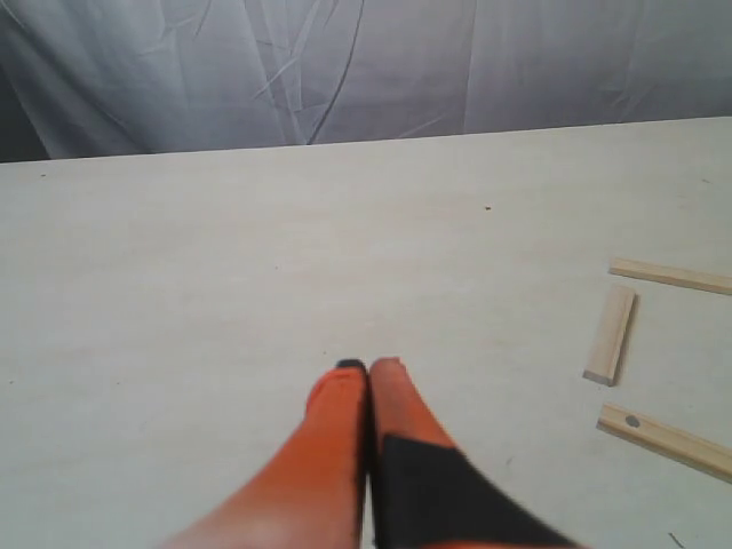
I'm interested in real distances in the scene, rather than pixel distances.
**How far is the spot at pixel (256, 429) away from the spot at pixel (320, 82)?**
Around 58.8 centimeters, point to point.

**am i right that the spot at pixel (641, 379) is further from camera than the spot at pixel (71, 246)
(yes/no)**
no

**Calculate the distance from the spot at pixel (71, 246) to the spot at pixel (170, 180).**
Approximately 14.3 centimeters.

